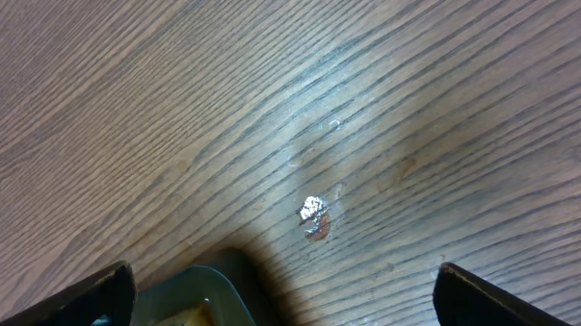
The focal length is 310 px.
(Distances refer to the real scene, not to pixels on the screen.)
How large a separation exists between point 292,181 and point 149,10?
0.158 metres

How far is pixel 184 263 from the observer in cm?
24.4

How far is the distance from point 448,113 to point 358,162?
5.8 cm

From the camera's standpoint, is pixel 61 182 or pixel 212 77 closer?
pixel 212 77

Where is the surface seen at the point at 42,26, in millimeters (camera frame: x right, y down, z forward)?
(-197, -109, 243)

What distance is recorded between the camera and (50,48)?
0.801ft

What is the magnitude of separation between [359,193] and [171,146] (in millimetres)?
140

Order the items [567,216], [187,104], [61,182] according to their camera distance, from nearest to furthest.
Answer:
[567,216]
[187,104]
[61,182]

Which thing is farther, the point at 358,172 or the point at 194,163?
the point at 194,163

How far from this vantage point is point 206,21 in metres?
0.209

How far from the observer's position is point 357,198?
0.665 feet

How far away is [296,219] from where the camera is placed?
0.215 meters

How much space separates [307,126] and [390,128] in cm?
5.1

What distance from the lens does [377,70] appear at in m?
0.189

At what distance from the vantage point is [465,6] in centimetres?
17.3

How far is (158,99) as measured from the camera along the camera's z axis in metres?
0.227

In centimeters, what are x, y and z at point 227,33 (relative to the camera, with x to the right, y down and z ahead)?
(-4.2, -8.7, 20.7)

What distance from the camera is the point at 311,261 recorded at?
217mm

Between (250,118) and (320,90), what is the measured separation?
51 mm

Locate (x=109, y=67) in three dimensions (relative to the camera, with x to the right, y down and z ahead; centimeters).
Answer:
(-13.8, -7.3, 23.4)

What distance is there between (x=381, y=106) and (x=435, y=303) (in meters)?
0.123

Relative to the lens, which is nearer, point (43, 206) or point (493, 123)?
point (493, 123)

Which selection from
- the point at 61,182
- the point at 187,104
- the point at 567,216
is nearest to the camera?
the point at 567,216
